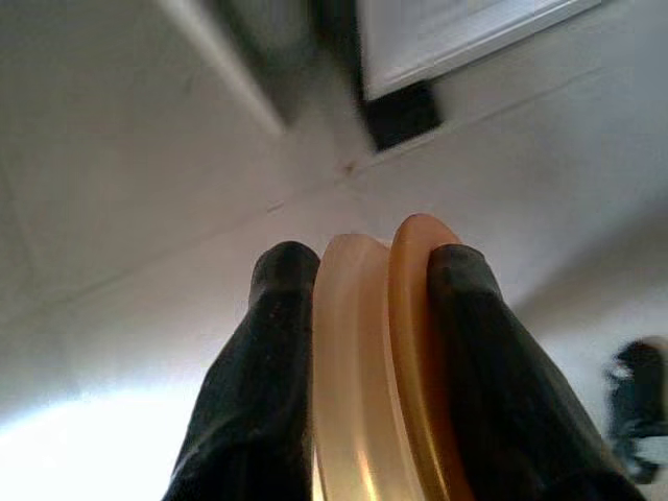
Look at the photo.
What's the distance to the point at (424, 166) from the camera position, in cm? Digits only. 63.5
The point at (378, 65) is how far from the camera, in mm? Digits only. 534
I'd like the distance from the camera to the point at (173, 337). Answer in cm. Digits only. 68.0
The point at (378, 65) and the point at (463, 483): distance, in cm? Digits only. 54.5
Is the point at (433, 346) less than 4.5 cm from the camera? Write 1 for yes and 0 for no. 0
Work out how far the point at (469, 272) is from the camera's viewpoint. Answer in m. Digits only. 0.082
